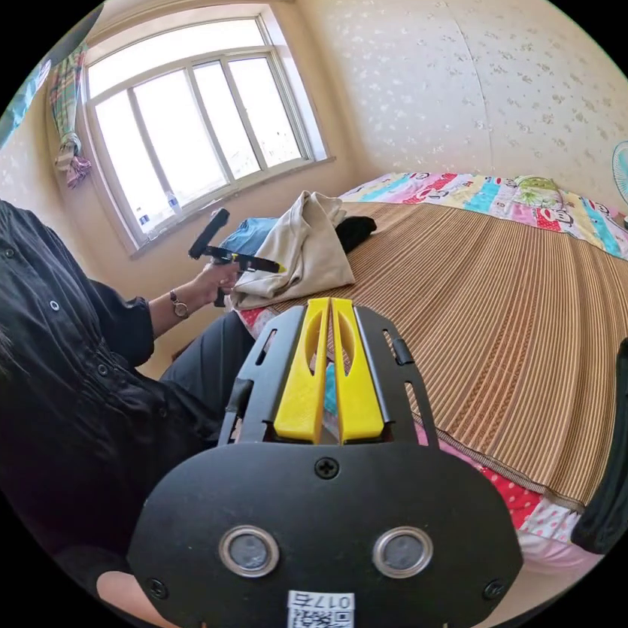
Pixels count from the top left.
the spot at x=157, y=262 depth estimate: 156.1 centimeters
how much farther the spot at x=262, y=235 is than the spot at x=219, y=400: 48.5 centimeters
depth to the spot at x=467, y=237: 65.0 centimeters
farther item, the spot at x=435, y=374 vs the spot at x=465, y=143: the spot at x=465, y=143
depth reading for the spot at x=460, y=416: 28.1 centimeters
